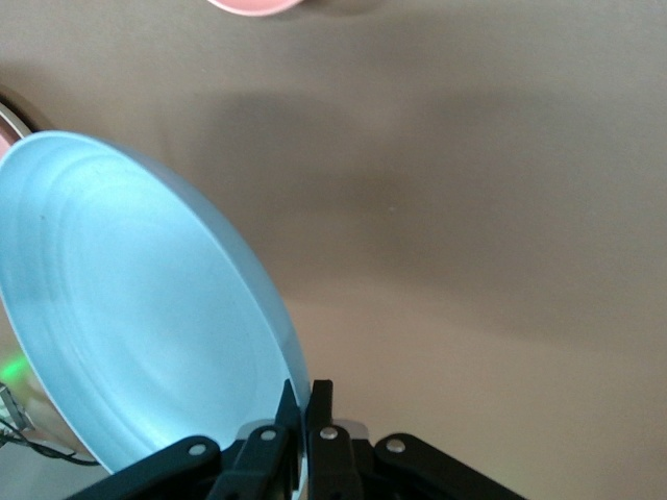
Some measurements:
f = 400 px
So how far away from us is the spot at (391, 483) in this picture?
10.5 centimetres
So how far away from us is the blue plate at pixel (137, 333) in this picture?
19.9 centimetres
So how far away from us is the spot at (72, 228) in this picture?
18.2 centimetres
